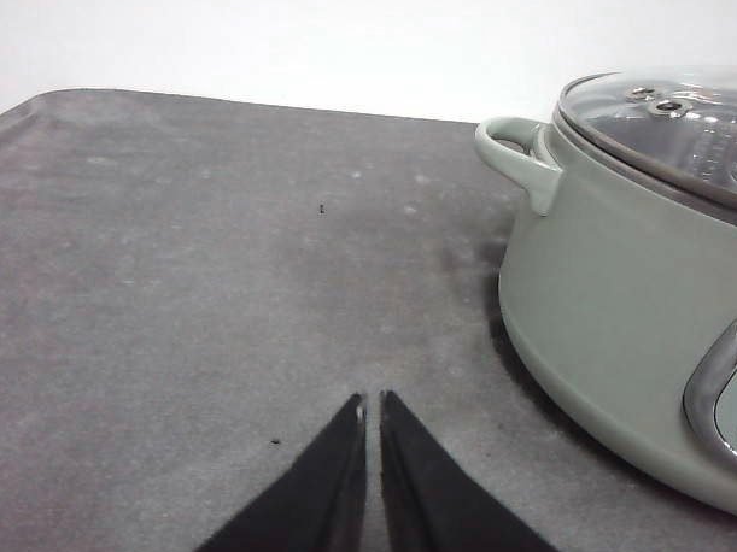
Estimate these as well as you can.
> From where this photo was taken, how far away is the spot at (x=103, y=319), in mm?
Approximately 322 millimetres.
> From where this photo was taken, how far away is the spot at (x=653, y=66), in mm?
Approximately 686 millimetres.
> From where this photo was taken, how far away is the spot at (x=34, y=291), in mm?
Approximately 339 millimetres.
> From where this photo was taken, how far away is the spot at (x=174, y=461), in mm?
Approximately 246 millimetres.
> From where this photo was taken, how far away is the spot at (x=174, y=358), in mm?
Approximately 300 millimetres.
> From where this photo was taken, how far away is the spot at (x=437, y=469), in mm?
Approximately 92 millimetres.
